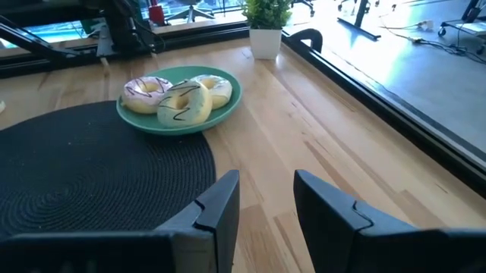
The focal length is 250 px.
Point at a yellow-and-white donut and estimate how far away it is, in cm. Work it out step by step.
Position in the image: (186, 103)
Edge pixels: (159, 103), (211, 103)
Span in the image = 211 - 159 = 52 px
Real span: about 7.8 cm
Depth = focal length * real span / span in the image = 250 * 7.8 / 52 = 37.5 cm
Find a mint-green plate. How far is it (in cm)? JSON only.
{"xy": [144, 122], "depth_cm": 36.8}
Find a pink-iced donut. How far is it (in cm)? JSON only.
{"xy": [144, 90], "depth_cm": 39.5}
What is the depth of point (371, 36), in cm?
282.4
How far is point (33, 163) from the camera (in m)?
0.328
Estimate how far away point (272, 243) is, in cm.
24.0
